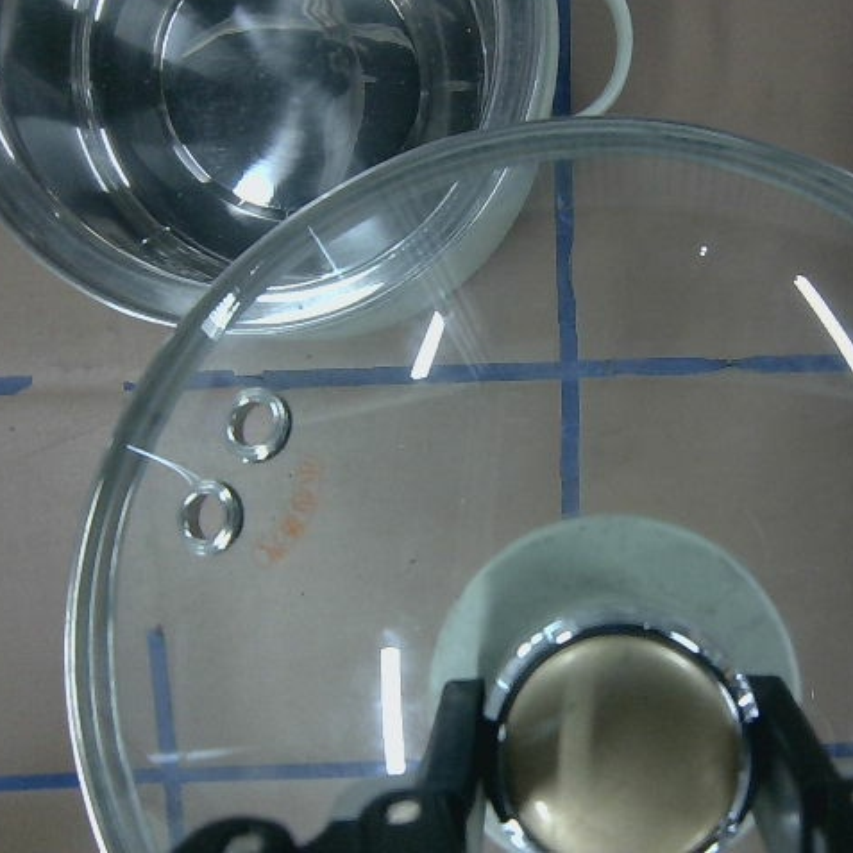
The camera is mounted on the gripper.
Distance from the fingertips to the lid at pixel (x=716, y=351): 33.5 cm.
